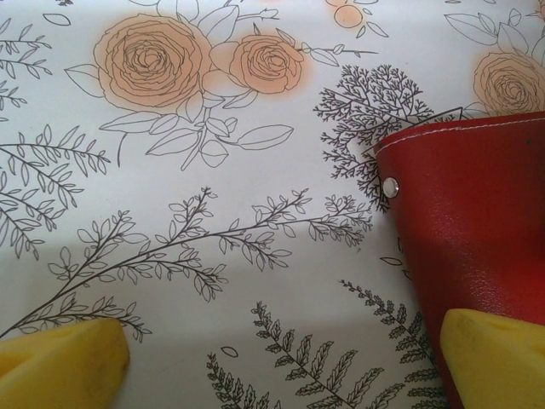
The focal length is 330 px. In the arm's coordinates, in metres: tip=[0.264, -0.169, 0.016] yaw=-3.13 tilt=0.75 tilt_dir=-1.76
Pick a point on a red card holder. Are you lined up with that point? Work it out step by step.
Red card holder: pixel (468, 204)
Going straight down, the gripper lands at: (277, 324)
Error right in the picture ≈ 0.056 m
Error up in the picture ≈ 0.035 m
Picture right, in the arm's axes = (cos(yaw), sin(yaw)) = (cos(-3.13), sin(-3.13)) = (-1.000, -0.012)
Picture up, in the arm's axes = (-sin(yaw), cos(yaw)) = (0.012, -1.000)
Move = error right × picture right + error up × picture up = 0.056 × (-1.000, -0.012) + 0.035 × (0.012, -1.000) = (-0.056, -0.036) m
New position = tip + move = (0.264, -0.169) + (-0.056, -0.036) = (0.208, -0.205) m
Length of the move = √((-0.056)² + (-0.036)²) = 0.067 m
Lined up (within 0.02 m)? 0.067 ≥ 0.02, so no
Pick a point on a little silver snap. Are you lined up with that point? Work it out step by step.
Little silver snap: pixel (390, 187)
Going straight down, the gripper lands at: (277, 324)
Error right in the picture ≈ 0.035 m
Error up in the picture ≈ 0.043 m
Picture right, in the arm's axes = (cos(yaw), sin(yaw)) = (cos(-3.13), sin(-3.13)) = (-1.000, -0.012)
Picture up, in the arm's axes = (-sin(yaw), cos(yaw)) = (0.012, -1.000)
Move = error right × picture right + error up × picture up = 0.035 × (-1.000, -0.012) + 0.043 × (0.012, -1.000) = (-0.034, -0.043) m
New position = tip + move = (0.264, -0.169) + (-0.034, -0.043) = (0.230, -0.212) m
Length of the move = √((-0.034)² + (-0.043)²) = 0.055 m
Lined up (within 0.02 m)? 0.055 ≥ 0.02, so no
